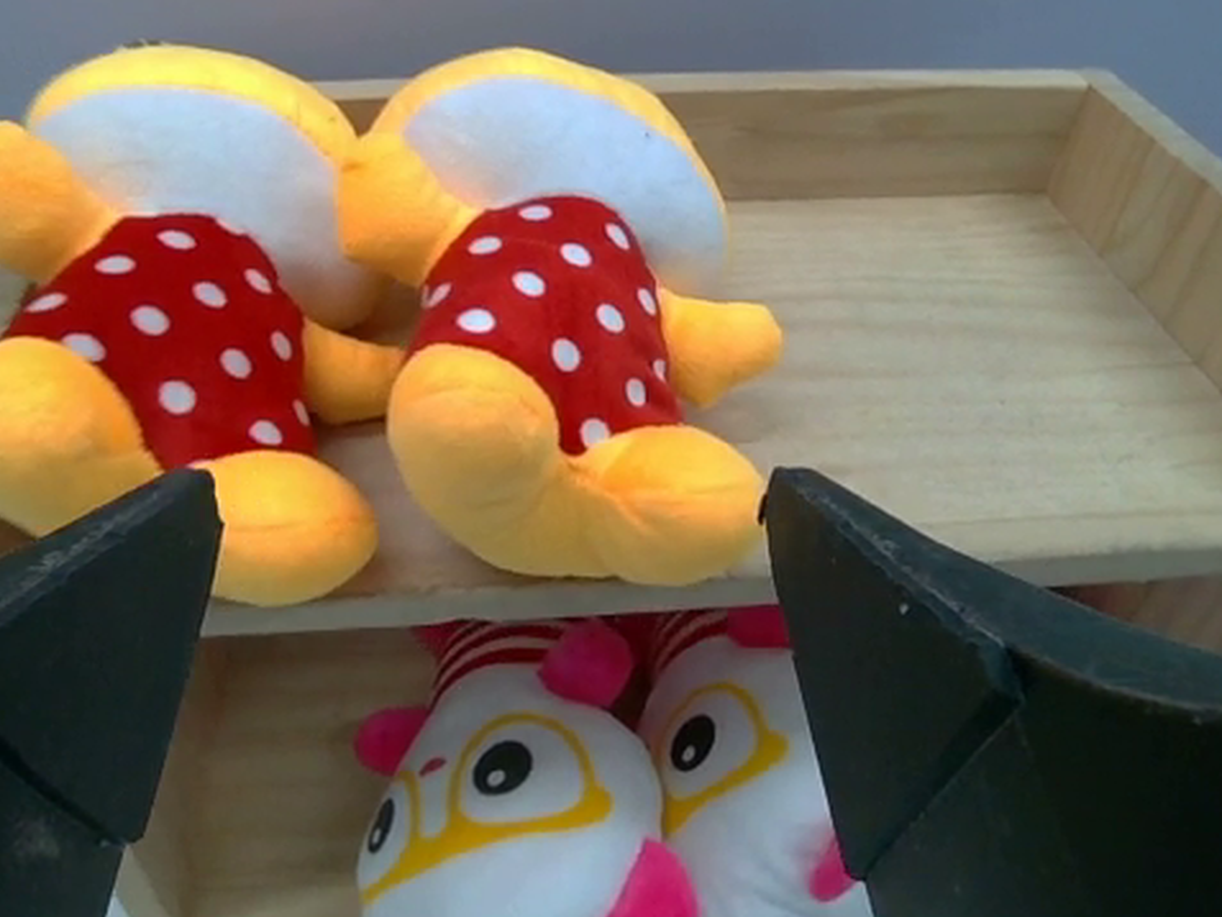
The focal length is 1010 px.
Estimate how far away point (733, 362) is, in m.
0.281
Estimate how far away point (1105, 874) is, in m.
0.065
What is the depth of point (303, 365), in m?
0.280
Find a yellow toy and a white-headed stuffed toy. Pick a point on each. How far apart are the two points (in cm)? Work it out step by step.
Yellow toy: at (526, 183), depth ~ 27.0 cm
White-headed stuffed toy: at (513, 859), depth ~ 32.2 cm
Offset in the image plane ~ 20.8 cm
Depth offset = 32.2 - 27.0 = 5.2 cm
Distance = sqrt(offset in the image plane**2 + depth offset**2) = sqrt(20.8**2 + 5.2**2) = 21.4 cm
